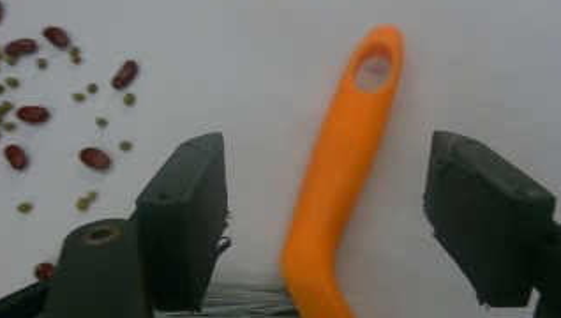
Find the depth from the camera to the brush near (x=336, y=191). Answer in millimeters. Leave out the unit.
147

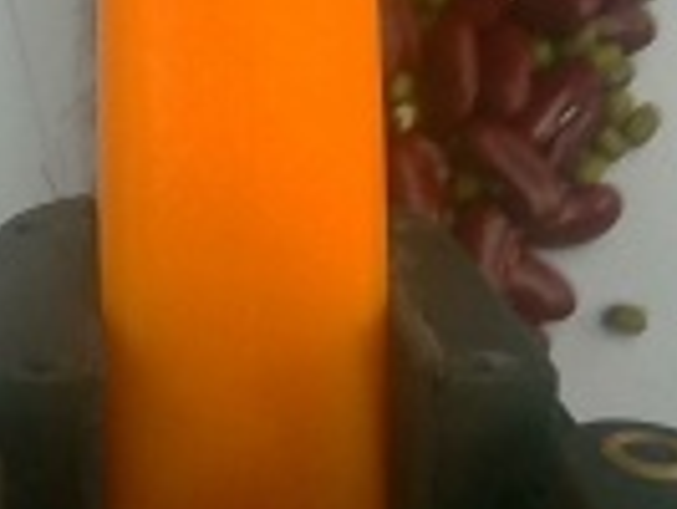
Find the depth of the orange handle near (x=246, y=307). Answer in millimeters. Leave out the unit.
78

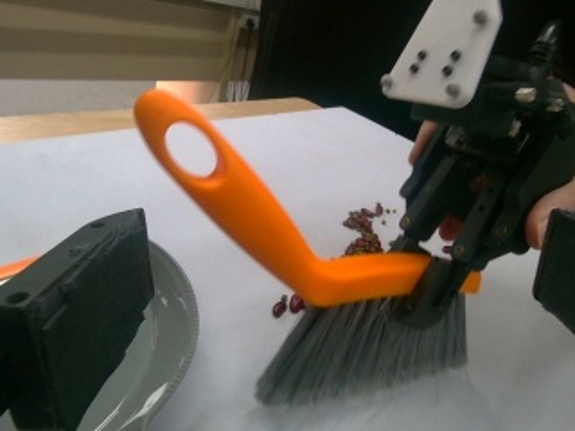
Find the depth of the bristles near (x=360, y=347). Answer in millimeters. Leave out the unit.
205

